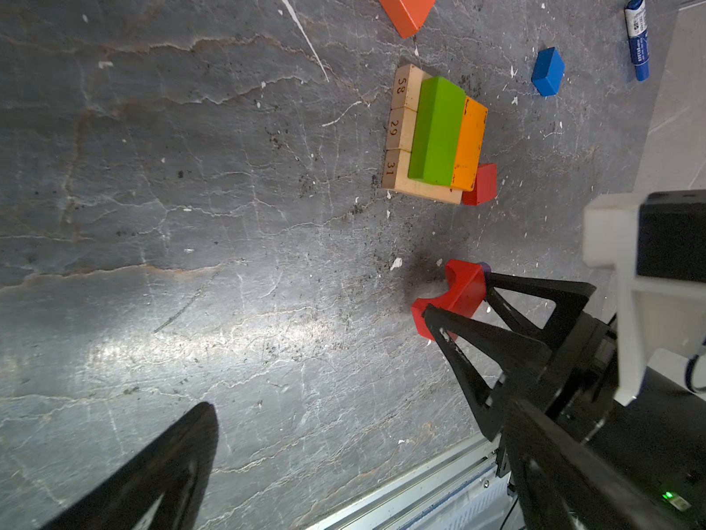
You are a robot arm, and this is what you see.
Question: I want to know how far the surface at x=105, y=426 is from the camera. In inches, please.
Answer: 5.8 inches.

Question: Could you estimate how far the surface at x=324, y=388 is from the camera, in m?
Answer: 0.218 meters.

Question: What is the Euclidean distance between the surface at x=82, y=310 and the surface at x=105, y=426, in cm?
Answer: 5.5 centimeters.

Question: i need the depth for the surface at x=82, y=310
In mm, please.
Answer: 132 millimeters.

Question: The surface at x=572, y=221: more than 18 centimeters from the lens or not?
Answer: Yes.

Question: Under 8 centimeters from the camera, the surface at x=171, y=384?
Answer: No.

